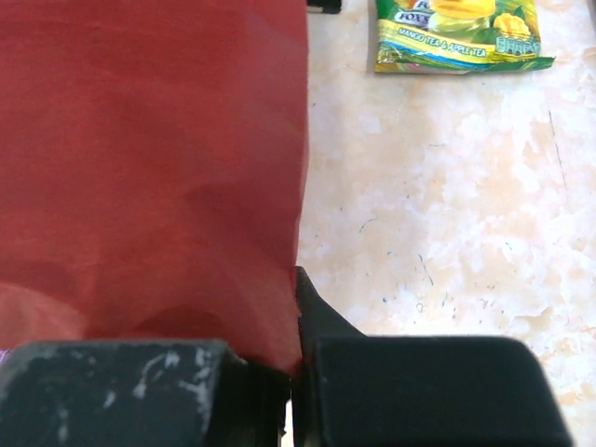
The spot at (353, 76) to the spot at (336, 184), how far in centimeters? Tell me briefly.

Somewhere around 9.6 cm.

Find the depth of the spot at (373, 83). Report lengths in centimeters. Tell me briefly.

About 30.4 cm from the camera.

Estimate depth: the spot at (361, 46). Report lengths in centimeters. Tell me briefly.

Around 31.1 cm.

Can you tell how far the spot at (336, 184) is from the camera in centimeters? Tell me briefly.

28.7 cm, roughly.

